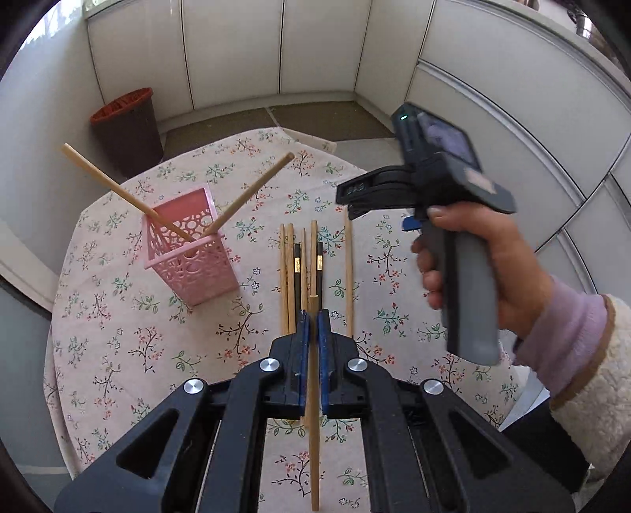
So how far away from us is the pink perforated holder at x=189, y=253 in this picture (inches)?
7.2 inches

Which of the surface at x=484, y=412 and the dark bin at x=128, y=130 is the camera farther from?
the dark bin at x=128, y=130

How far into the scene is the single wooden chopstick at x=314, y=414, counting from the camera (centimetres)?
12.5 centimetres

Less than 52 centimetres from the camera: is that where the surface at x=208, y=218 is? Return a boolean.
true

